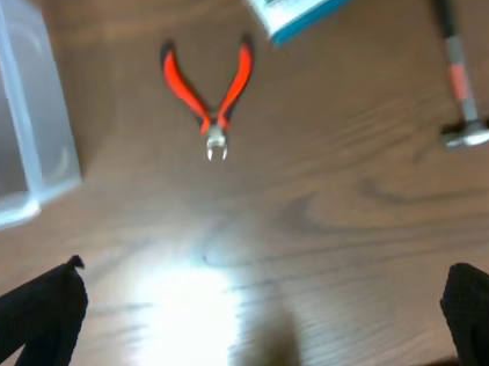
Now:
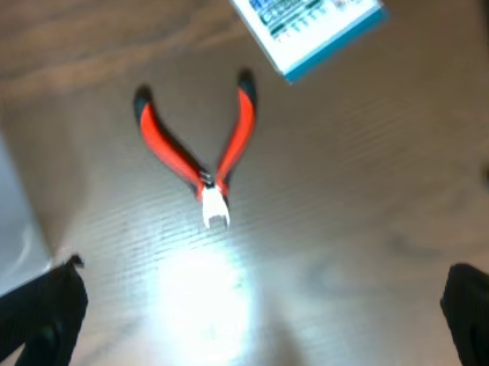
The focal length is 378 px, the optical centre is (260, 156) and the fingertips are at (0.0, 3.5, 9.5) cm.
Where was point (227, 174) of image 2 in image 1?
[227, 111]
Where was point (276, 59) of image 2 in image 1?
[268, 20]
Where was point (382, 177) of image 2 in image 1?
[355, 127]
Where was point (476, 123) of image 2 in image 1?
[430, 88]
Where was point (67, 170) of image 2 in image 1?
[105, 104]
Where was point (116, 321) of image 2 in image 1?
[128, 235]
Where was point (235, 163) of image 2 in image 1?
[234, 102]
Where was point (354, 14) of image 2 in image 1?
out of view
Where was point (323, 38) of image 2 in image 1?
[305, 8]
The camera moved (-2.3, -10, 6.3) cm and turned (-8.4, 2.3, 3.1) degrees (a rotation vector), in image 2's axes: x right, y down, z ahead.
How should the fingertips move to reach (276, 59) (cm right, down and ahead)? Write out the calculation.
Same point in image 1: (268, 20)
Lens distortion: small
Without the rotation = (268, 20) rotated by (8.4, -2.3, -3.1) degrees = (243, -46)
Parallax in y = -46 - 59 = -105 px
Pixels from centre = -46 - 156 = -202 px
Depth = (focal length × move down - pixels from centre × move ahead) / parallax = (378 × (-10) - (-202) × 6.3) / (-105) = (-3780 - (-1272.6)) / (-105) = -2507.4 / (-105) = 23.9 cm
Right of the camera = (x - centre x) × depth / focal length = (276 - 260) × 23.9 / 378 = 1.0 cm
Down from the camera = (y - centre y) × depth / focal length = (59 - 156) × 23.9 / 378 = -6.1 cm
From the fingertips = (right, down, depth) - fingertips = (1.0, -6.1, 23.9) - (0.0, 3.5, 9.5) = (1.0, -9.6, 14.4) cm
If I closed now, would that point be between the fingertips? no
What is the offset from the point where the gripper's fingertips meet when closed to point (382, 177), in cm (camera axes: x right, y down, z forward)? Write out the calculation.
Same point in image 1: (355, 127)
Lens distortion: small
Without the rotation = (355, 127) rotated by (8.4, -2.3, -3.1) degrees = (338, 66)
Parallax in y = 66 - 177 = -111 px
Pixels from centre = 66 - 156 = -90 px
Depth = (focal length × move down - pixels from centre × move ahead) / parallax = (378 × (-10) - (-90) × 6.3) / (-111) = (-3780 - (-567)) / (-111) = -3213 / (-111) = 28.9 cm
Right of the camera = (x - centre x) × depth / focal length = (382 - 260) × 28.9 / 378 = 9.3 cm
Down from the camera = (y - centre y) × depth / focal length = (177 - 156) × 28.9 / 378 = 1.6 cm
From the fingertips = (right, down, depth) - fingertips = (9.3, 1.6, 28.9) - (0.0, 3.5, 9.5) = (9.3, -1.9, 19.4) cm
If I closed now, would that point be between the fingertips? no
